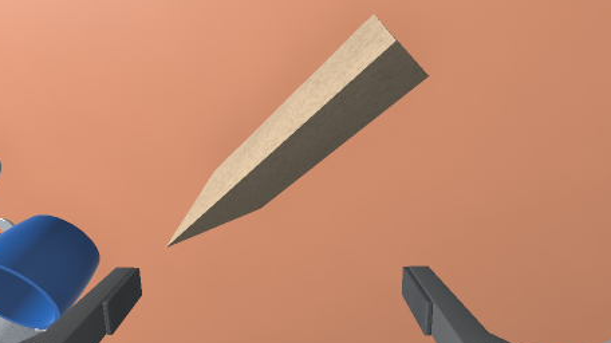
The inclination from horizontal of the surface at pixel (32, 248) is 87°.
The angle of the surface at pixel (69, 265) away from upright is 4°.
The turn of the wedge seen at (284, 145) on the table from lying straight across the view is 45°.
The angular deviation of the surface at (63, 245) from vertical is 7°.
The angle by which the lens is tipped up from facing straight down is 34°.
